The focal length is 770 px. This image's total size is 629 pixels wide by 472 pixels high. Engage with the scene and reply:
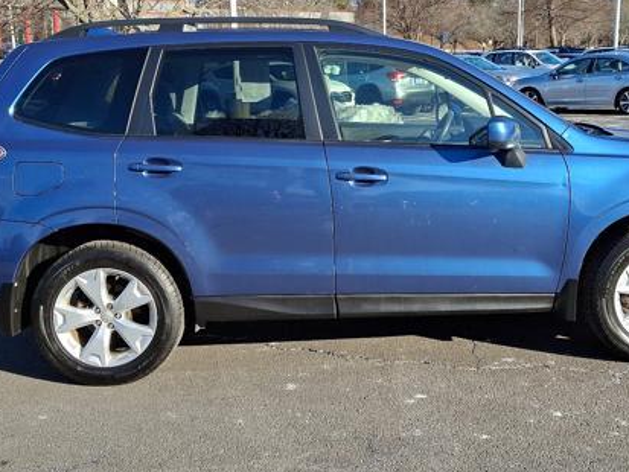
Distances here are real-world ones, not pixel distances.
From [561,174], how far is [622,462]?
55.7 inches

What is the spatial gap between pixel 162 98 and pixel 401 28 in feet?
163

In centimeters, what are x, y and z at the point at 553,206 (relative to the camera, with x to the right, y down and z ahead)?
(122, -15, 387)

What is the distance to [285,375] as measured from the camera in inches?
165

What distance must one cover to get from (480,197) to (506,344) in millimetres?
1078

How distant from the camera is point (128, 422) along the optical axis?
3.75 m

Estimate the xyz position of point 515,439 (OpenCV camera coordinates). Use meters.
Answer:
(0.89, 0.90, 3.42)

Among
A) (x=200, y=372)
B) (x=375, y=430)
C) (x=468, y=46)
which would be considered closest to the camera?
(x=375, y=430)

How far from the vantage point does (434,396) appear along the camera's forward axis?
3858mm

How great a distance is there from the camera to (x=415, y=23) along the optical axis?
51719 millimetres

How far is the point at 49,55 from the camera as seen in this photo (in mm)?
4096

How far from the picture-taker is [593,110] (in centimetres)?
2062

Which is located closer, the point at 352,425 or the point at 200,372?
the point at 352,425

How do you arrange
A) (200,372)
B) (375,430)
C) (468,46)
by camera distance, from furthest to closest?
1. (468,46)
2. (200,372)
3. (375,430)

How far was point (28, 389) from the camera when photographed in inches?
164

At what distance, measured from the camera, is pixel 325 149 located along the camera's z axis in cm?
388

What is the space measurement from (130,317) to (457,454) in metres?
1.82

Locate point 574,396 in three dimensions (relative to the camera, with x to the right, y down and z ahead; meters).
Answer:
(1.28, 0.79, 3.79)

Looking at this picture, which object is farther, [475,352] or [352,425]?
[475,352]

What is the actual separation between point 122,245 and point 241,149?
79cm

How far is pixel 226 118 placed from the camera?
399 cm

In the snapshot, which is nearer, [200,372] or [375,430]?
[375,430]

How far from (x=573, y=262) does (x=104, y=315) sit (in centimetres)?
244
